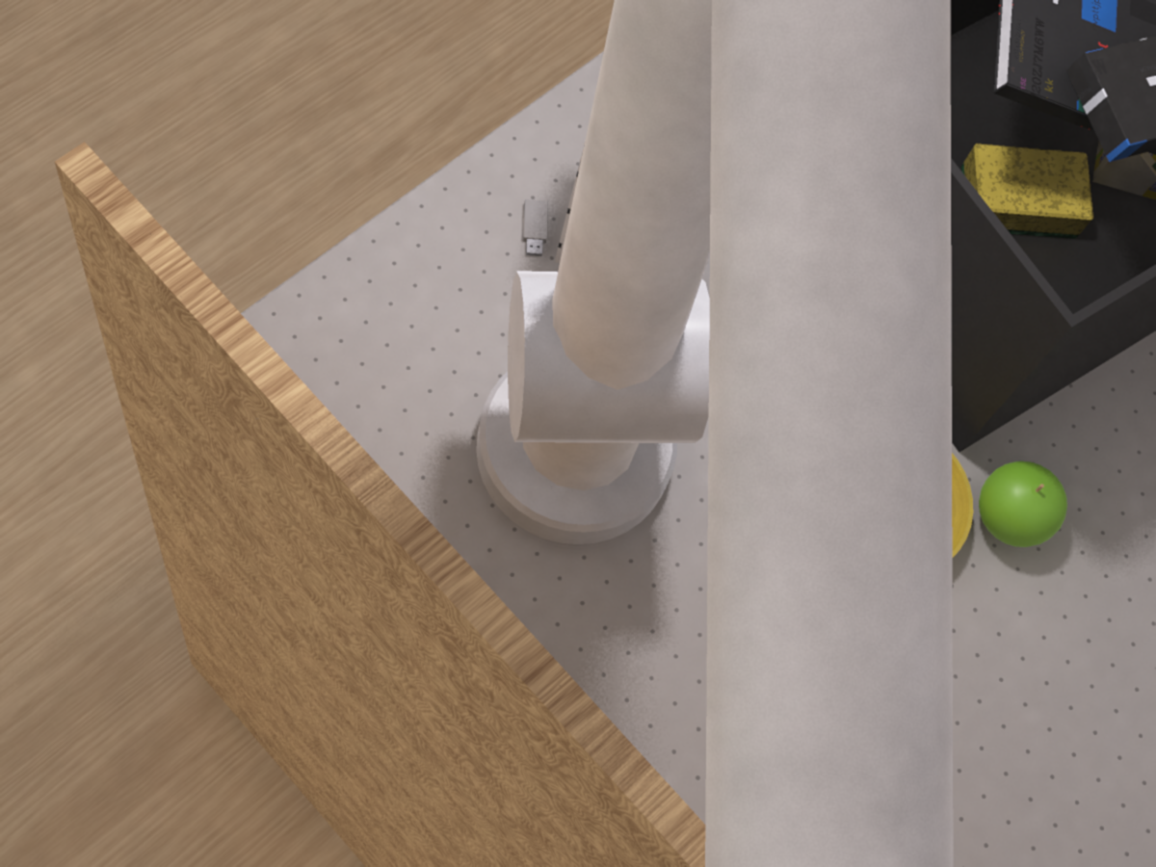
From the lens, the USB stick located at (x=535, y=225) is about 136 cm away.
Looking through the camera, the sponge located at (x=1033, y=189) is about 139 cm away.
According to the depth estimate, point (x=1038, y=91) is 125 cm from the camera.
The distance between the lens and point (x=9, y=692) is 195 cm.
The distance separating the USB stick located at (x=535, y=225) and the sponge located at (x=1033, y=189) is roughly 39 cm.
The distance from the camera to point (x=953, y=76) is 146 cm.
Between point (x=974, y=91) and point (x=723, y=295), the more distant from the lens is point (x=974, y=91).
